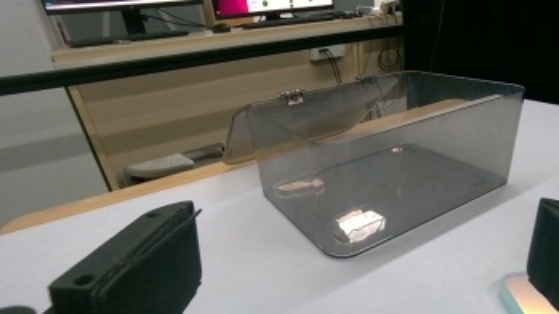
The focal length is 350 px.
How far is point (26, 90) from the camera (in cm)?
85.9
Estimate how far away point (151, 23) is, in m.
1.748
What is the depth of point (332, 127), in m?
0.421
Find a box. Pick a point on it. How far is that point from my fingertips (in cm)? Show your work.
Where the fingertips would meet: pixel (357, 215), depth ≈ 11.4 cm
Box: pixel (380, 149), depth ≈ 24.7 cm
Forward = object depth - fingertip depth = 24.7 - 11.4 = 13.3 cm
Right of the fingertips ≈ 2.7 cm
Down from the fingertips ≈ -3.8 cm
Total distance = sqrt(forward^2 + right^2 + down^2) = sqrt(13.3^2 + 2.7^2 + (-3.8)^2) = 14.1 cm
